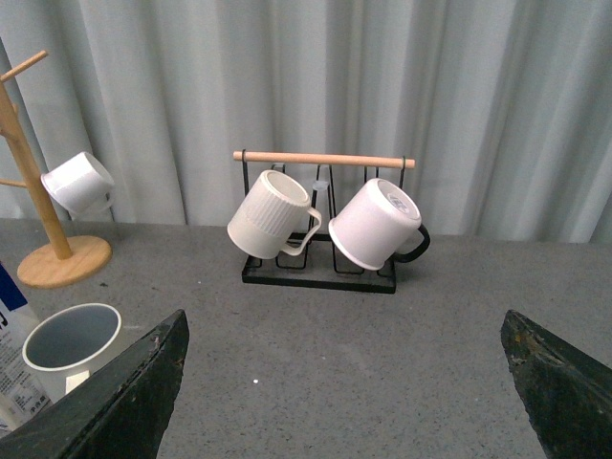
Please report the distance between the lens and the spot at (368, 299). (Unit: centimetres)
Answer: Approximately 53.1 cm.
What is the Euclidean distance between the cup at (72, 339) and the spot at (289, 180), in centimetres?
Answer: About 30.9 cm apart.
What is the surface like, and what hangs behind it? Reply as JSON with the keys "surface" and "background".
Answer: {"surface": "flat dark grey tabletop", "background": "light grey curtain"}
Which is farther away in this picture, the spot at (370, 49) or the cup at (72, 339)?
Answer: The spot at (370, 49) sits farther back.
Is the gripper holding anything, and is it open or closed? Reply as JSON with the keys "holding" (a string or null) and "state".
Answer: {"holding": null, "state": "open"}
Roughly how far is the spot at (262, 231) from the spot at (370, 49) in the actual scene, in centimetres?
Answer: Somewhere around 32.7 cm.
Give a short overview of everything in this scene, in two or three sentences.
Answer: Several pale mugs are set out in front of a grey curtain, two of them tilted on a black rack with a wooden bar and one hanging from a wooden stand on the left. Another mug sits at the lower left next to a partly visible carton or box. Two dark, textured gripper fingers reach in from the bottom corners.
